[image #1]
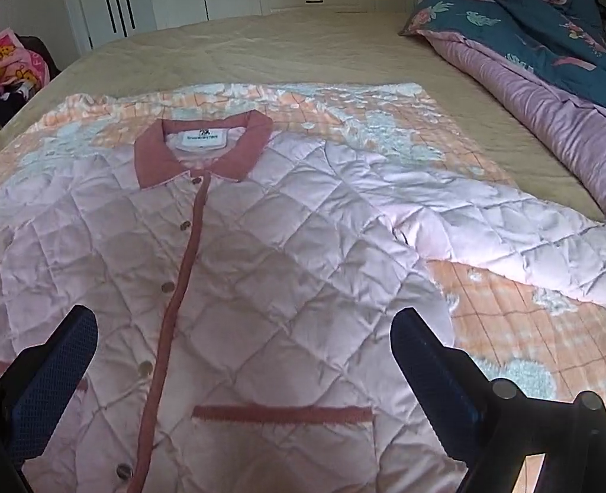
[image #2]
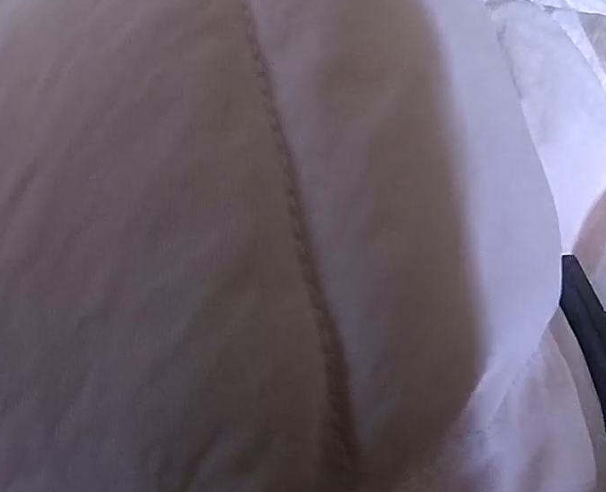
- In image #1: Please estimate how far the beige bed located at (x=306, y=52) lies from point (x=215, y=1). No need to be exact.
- approximately 1745 mm
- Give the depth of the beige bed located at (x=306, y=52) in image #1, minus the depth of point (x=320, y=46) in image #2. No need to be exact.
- 927 mm
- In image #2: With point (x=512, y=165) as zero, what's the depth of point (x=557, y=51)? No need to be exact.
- approximately 34 mm
